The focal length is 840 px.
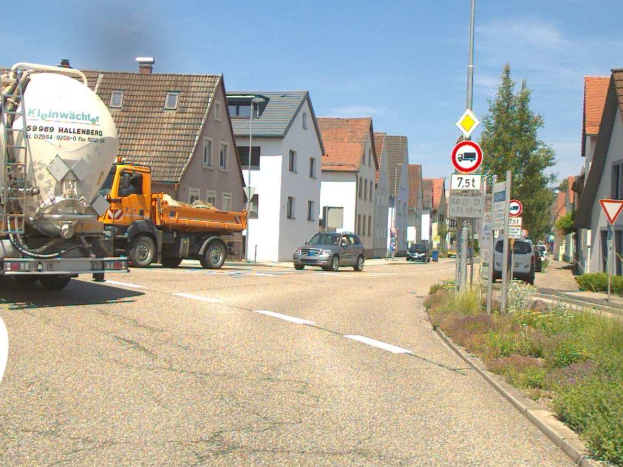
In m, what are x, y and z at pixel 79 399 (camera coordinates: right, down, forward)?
(-1.98, 1.34, 7.12)

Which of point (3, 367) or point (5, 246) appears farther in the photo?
point (5, 246)

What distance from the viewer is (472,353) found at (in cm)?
1007

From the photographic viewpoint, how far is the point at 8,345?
9.83 meters

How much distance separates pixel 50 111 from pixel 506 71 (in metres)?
24.7

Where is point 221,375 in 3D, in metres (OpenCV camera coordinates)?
(-0.91, 1.37, 8.53)

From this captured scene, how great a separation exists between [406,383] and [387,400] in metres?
0.92

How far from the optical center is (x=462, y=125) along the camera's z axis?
1647cm

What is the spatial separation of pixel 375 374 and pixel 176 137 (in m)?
31.4

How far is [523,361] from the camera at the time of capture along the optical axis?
9.02 m

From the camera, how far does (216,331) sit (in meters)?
11.5

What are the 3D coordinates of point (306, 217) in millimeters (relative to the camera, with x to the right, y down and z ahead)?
(-356, -991, 54165)

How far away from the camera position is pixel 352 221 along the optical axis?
221 feet

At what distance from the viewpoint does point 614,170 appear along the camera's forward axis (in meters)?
32.8

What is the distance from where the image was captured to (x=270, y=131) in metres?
48.6

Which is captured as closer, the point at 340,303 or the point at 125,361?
the point at 125,361

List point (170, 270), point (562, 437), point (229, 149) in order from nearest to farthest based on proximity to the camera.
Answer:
point (562, 437)
point (170, 270)
point (229, 149)

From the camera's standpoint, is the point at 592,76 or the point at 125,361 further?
the point at 592,76

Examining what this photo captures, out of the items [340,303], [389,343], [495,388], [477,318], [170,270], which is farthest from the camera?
[170,270]

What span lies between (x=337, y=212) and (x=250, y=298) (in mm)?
42440

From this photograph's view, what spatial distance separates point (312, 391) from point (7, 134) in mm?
7769

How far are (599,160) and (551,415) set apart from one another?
3522 centimetres

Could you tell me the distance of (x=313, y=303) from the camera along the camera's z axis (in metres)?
16.6
